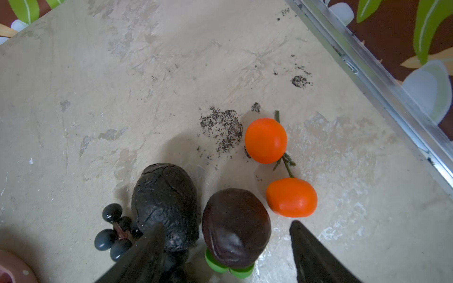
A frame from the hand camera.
Input: After a 180-degree roll of the camera about its lens axis, is the dark purple fruit located at (235, 225) pictured to the right or left of the avocado located at (167, 196)?
Output: left
Input: Which direction would be a mistaken instruction for sliding from the avocado located at (167, 196) over to the dark purple fruit located at (235, 225) in this image, right or left?
Output: left
Input: If a printer prints this photo starting from its top edge, which of the aluminium frame rail located at (367, 65) or the avocado located at (167, 196) gets printed first?
Output: the aluminium frame rail
